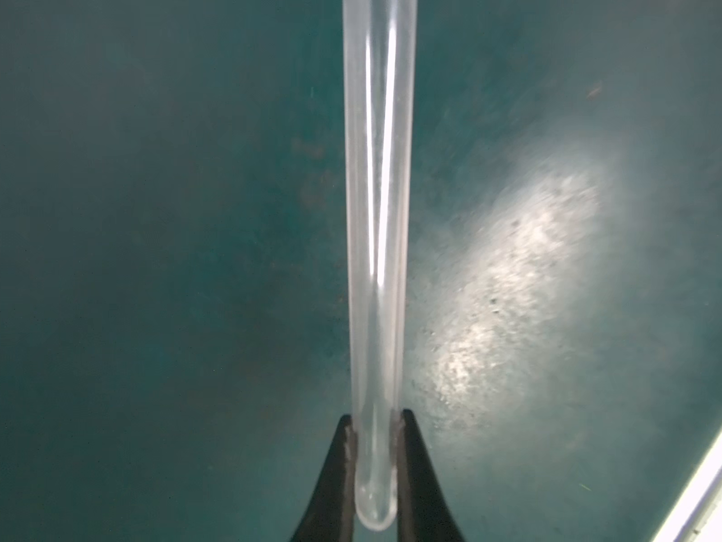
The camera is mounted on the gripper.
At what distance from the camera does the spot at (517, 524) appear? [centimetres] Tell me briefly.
17.1 centimeters from the camera.
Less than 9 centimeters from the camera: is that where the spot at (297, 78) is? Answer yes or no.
No.
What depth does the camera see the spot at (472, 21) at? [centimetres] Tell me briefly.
14.9 centimeters, roughly.
